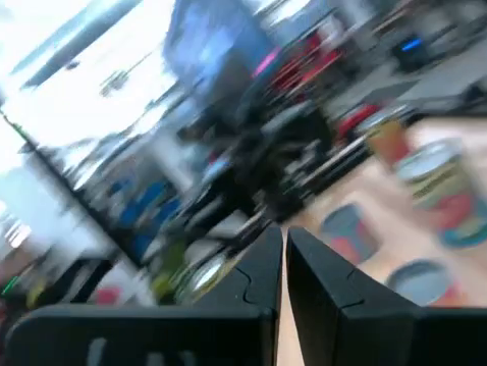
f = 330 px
- the can at [447, 196] ahead of fingertips along the tool axis: 21 centimeters
- the can at [447, 196] lateral offset relative to the gripper: Right 19 centimeters
